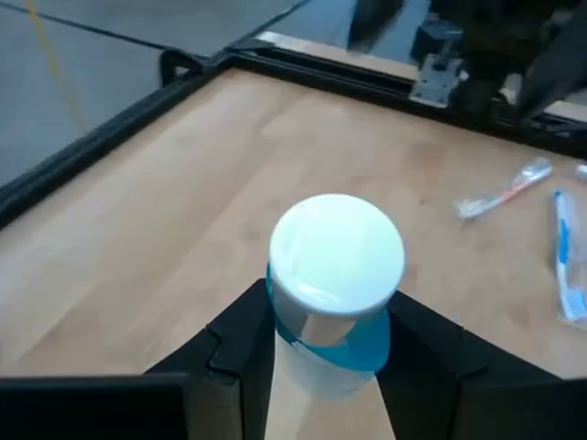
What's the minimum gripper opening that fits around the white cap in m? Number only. 0.023
